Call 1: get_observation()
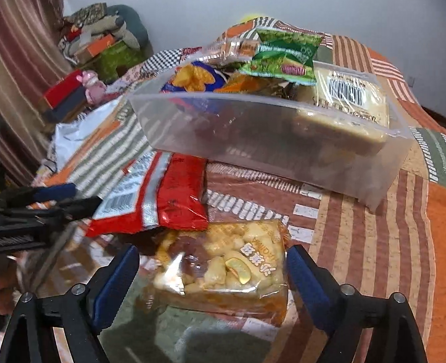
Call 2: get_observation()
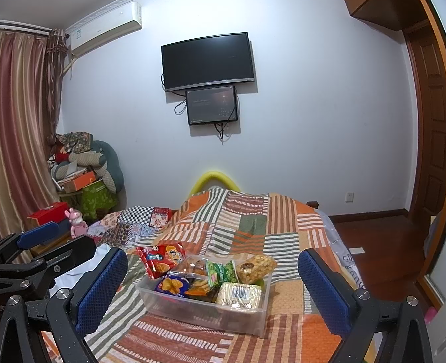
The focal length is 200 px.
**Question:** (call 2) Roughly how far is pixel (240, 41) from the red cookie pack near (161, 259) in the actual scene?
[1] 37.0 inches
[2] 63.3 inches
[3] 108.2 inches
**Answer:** [2] 63.3 inches

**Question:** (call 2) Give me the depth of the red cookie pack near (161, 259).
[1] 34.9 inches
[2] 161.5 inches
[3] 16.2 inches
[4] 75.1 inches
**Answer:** [3] 16.2 inches

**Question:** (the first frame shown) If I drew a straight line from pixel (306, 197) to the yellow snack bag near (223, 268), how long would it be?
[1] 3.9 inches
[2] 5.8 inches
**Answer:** [1] 3.9 inches

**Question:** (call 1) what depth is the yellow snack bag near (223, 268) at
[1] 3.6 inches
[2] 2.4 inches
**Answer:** [1] 3.6 inches

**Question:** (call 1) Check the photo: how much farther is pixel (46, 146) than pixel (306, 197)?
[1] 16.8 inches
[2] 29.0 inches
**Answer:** [2] 29.0 inches

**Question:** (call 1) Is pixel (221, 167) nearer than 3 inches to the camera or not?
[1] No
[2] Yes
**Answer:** [1] No

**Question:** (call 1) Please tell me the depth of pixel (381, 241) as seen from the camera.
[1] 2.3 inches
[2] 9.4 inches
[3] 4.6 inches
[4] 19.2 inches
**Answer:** [3] 4.6 inches

